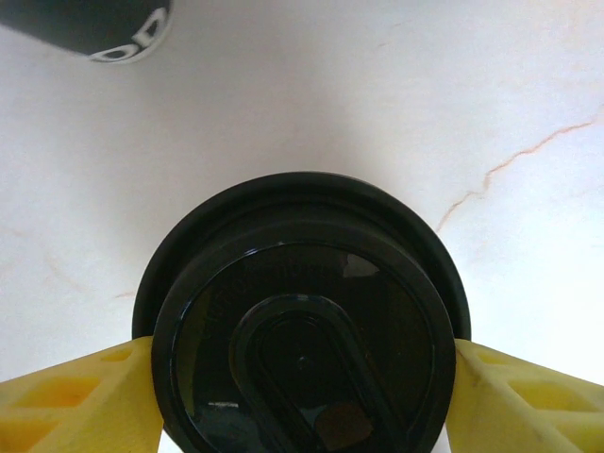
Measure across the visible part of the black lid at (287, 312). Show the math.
Actual size: about 8.5 cm
Edges: (135, 312), (468, 314)
Apparent size = sqrt((468 - 135)^2 + (314 - 312)^2) = 333 px
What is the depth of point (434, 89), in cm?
19.7
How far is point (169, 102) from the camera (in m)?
0.193
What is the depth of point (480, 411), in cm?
7.2
